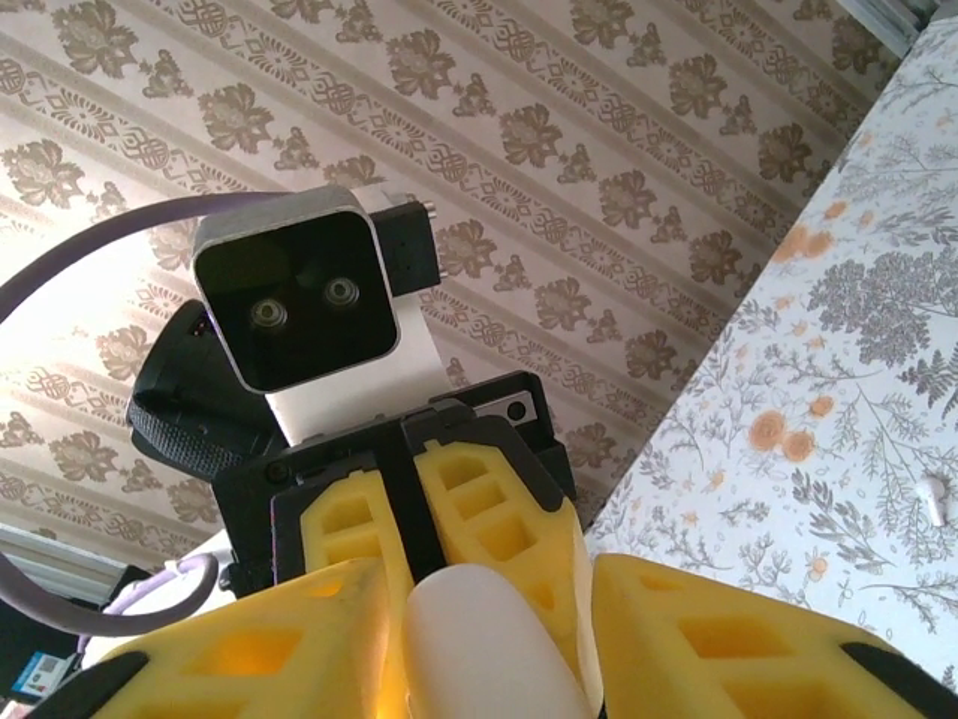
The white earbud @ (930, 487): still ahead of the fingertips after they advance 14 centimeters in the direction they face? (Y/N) Y.
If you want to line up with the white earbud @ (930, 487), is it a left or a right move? right
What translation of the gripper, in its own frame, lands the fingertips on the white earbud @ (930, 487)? 29.4 centimeters to the right, 16.5 centimeters down and 23.6 centimeters forward.
